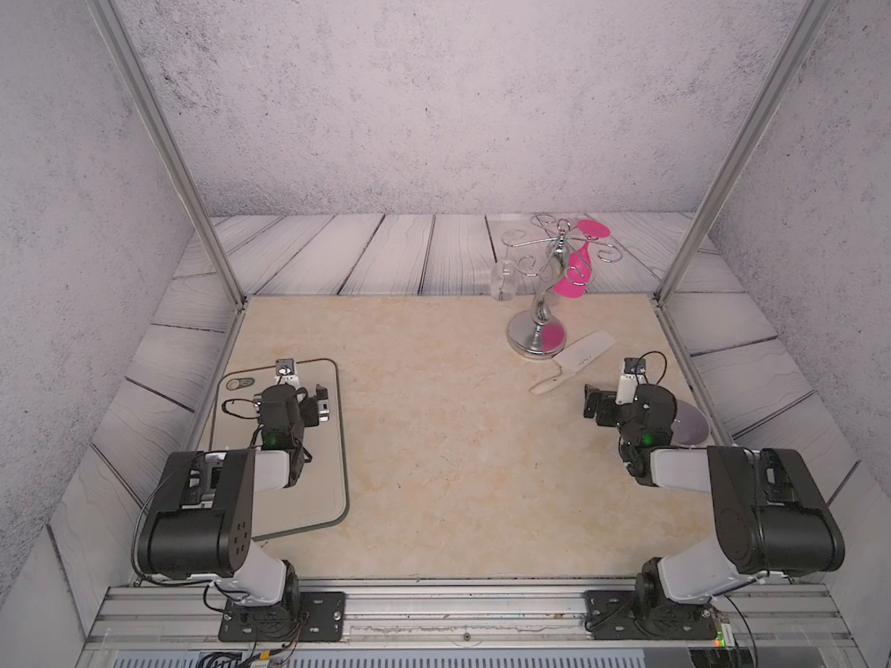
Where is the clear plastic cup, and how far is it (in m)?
(503, 278), 1.087 m
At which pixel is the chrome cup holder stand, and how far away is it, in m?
(537, 334), 1.131 m
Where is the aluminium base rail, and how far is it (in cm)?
(770, 614), 75.7 cm
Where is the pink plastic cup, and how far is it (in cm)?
(580, 267), 102.6 cm
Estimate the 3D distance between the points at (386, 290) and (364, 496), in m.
0.578
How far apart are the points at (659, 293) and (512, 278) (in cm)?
49.3
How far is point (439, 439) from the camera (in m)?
0.949
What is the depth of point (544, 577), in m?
0.811
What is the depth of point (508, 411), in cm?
102.0
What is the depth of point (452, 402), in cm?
102.3
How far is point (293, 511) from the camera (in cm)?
86.7
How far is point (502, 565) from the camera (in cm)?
80.4
